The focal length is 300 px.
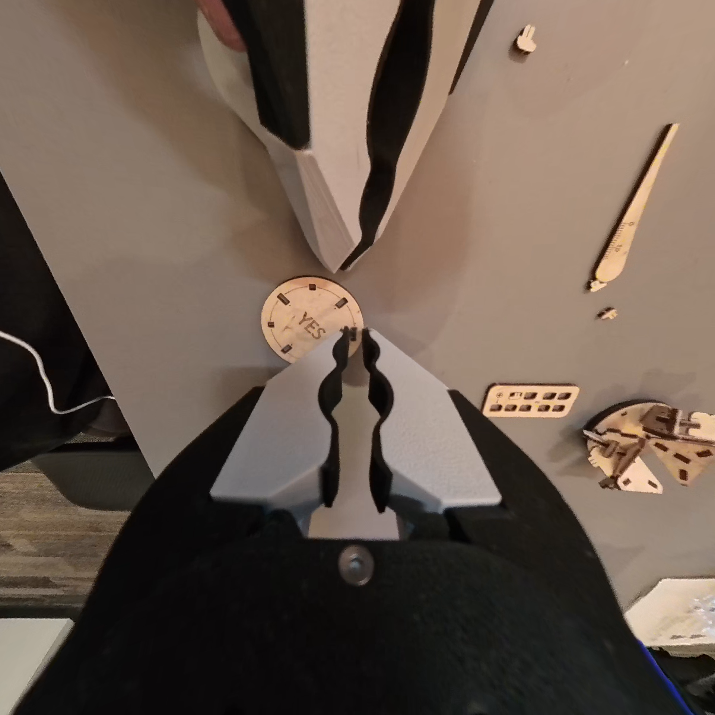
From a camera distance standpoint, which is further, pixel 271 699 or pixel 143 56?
pixel 143 56

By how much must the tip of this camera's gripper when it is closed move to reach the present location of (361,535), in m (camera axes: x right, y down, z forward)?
(0.004, 0.176, 0.119)

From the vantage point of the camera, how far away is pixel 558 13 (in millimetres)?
98

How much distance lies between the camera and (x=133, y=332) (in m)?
0.160

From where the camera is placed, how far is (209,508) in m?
0.062

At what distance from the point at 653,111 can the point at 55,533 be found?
8.222 feet

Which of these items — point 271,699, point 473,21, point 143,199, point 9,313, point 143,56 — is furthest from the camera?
point 9,313

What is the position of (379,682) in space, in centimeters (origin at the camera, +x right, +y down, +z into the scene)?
(0.3, 4.2, 3.9)

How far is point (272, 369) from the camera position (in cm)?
17.4

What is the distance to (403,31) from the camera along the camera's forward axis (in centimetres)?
7.1

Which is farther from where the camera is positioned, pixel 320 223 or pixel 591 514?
pixel 591 514

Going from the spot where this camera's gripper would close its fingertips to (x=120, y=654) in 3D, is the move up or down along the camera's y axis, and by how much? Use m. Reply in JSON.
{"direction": "down", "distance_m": 0.055}

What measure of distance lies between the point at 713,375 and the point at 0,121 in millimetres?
364

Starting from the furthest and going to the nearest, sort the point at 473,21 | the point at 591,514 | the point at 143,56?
the point at 591,514
the point at 143,56
the point at 473,21

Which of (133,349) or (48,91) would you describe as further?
(133,349)

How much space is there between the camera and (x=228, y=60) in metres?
0.079

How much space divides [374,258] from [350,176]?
0.062 meters

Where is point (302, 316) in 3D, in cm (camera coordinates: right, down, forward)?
(-2.8, -2.1, 15.4)

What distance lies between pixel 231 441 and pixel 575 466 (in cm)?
24.8

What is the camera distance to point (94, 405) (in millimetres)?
251

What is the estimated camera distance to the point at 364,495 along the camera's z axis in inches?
9.43

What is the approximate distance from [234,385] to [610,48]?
0.217m

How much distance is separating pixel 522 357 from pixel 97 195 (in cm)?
21.8

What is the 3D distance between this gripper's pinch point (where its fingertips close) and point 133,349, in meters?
0.125

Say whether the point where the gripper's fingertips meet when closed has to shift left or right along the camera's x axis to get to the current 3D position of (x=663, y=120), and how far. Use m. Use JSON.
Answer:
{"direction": "right", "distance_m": 0.116}

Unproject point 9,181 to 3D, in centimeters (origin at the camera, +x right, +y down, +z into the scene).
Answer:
(-14.3, -7.2, 12.3)

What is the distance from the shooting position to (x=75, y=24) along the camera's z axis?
99 millimetres
